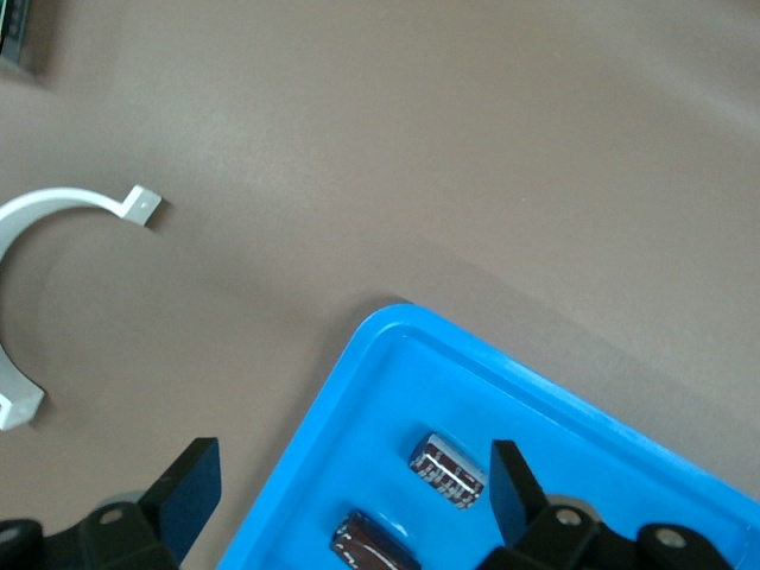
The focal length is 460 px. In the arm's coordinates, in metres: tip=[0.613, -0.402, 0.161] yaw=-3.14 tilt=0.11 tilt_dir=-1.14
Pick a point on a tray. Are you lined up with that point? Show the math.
Tray: at (412, 377)
Where the gripper would land: (380, 379)
Gap right in the image: about 0.023 m
Gap up in the image: about 0.002 m
Image right, in the arm's axes = (cos(yaw), sin(yaw)) = (cos(-3.14), sin(-3.14)) = (-1.000, -0.002)
Image up, in the arm's axes = (-sin(yaw), cos(yaw)) = (0.002, -1.000)
Move = gap right * image right + gap up * image up = 0.023 * (-1.000, -0.002) + 0.002 * (0.002, -1.000) = (-0.023, -0.002) m
Target = tip + move = (0.613, -0.402) + (-0.023, -0.002) = (0.590, -0.404) m
Length of the move = sqrt((-0.023)^2 + (-0.002)^2) = 0.023 m
Lined up (within 0.02 m)? 0.023 >= 0.02, so no
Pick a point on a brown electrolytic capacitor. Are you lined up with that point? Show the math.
Brown electrolytic capacitor: at (436, 462)
Where the gripper would land: (380, 379)
Gap right in the image: about 0.037 m
Gap up in the image: about -0.050 m
Image right, in the arm's axes = (cos(yaw), sin(yaw)) = (cos(-3.14), sin(-3.14)) = (-1.000, -0.002)
Image up, in the arm's axes = (-sin(yaw), cos(yaw)) = (0.002, -1.000)
Move = gap right * image right + gap up * image up = 0.037 * (-1.000, -0.002) + (-0.050) * (0.002, -1.000) = (-0.037, 0.050) m
Target = tip + move = (0.613, -0.402) + (-0.037, 0.050) = (0.576, -0.352) m
Length of the move = sqrt((-0.037)^2 + 0.050^2) = 0.062 m
Lined up (within 0.02 m)? 0.062 >= 0.02, so no
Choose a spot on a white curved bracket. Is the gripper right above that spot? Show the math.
White curved bracket: at (21, 394)
Where the gripper would land: (380, 379)
Gap right in the image: about -0.262 m
Gap up in the image: about -0.008 m
Image right, in the arm's axes = (cos(yaw), sin(yaw)) = (cos(-3.14), sin(-3.14)) = (-1.000, -0.002)
Image up, in the arm's axes = (-sin(yaw), cos(yaw)) = (0.002, -1.000)
Move = gap right * image right + gap up * image up = -0.262 * (-1.000, -0.002) + (-0.008) * (0.002, -1.000) = (0.262, 0.009) m
Target = tip + move = (0.613, -0.402) + (0.262, 0.009) = (0.875, -0.393) m
Length of the move = sqrt(0.262^2 + 0.009^2) = 0.262 m
Lined up (within 0.02 m)? 0.262 >= 0.02, so no
